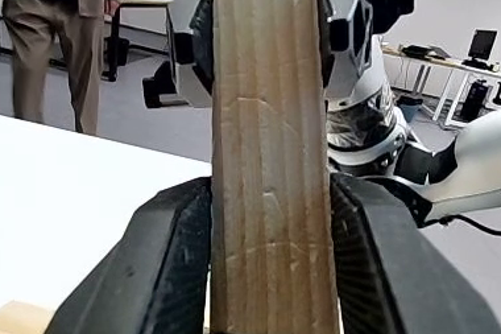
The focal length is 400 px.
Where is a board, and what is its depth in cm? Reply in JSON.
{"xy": [274, 291], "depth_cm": 8.7}
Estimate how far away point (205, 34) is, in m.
0.12
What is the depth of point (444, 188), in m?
0.34
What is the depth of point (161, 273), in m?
0.06
